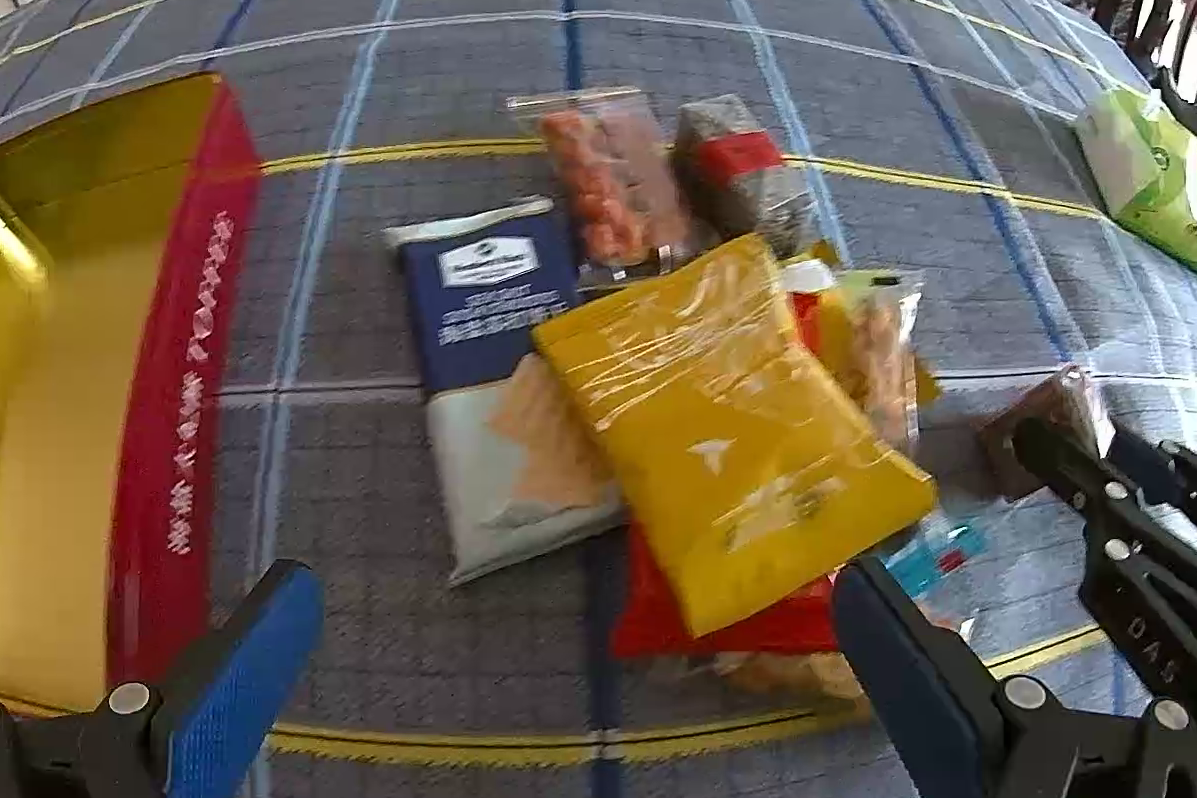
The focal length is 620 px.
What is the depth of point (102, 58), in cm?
28.0
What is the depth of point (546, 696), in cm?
15.5
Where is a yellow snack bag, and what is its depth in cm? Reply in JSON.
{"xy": [751, 476], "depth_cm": 13.9}
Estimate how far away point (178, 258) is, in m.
0.16
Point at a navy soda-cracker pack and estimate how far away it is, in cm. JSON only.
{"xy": [523, 481], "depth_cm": 16.5}
